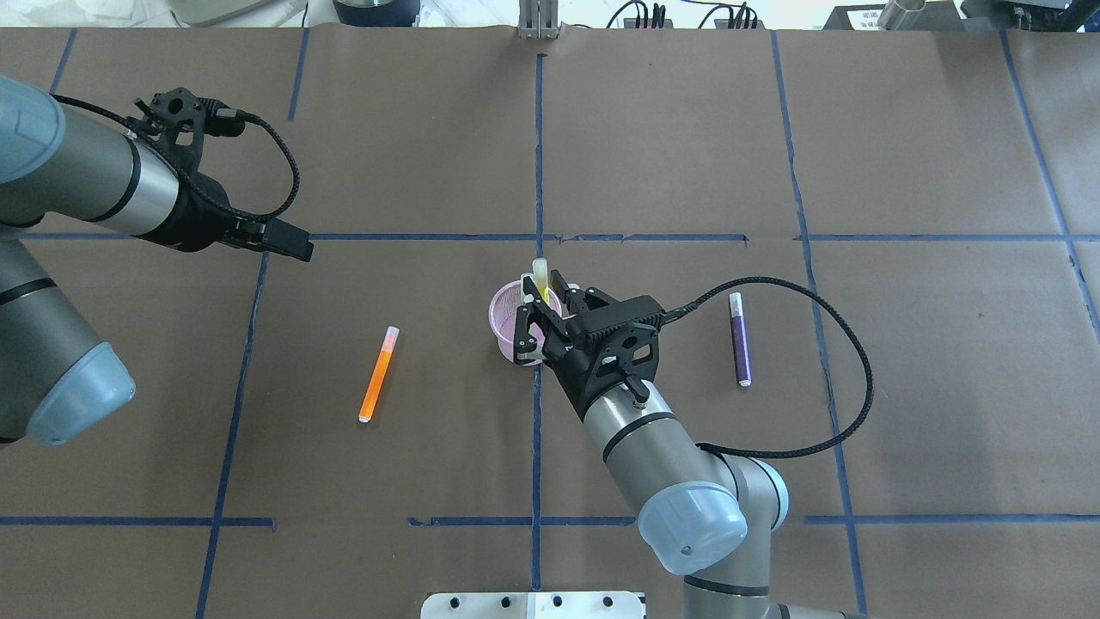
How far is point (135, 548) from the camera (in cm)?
73.9
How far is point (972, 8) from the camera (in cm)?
119.4
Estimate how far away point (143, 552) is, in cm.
73.7
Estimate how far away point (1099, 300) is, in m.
0.867
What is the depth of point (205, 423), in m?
0.794
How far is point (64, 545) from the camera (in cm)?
73.6
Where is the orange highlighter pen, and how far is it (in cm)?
(392, 332), 83.7 cm
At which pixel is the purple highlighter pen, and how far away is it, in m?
(741, 344), 0.834 m
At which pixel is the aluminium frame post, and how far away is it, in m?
(539, 20), 0.992 m
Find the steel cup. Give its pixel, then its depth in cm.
(897, 15), 107.5 cm
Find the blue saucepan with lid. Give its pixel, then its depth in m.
(354, 13), 1.102 m
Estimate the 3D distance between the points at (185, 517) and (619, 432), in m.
0.593
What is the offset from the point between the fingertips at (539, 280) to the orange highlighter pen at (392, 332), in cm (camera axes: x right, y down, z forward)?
-20.8, 6.4, 15.7
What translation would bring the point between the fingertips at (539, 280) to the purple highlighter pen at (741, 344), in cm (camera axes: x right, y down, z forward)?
27.7, 8.1, 15.4
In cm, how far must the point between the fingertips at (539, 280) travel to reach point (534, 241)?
22.6
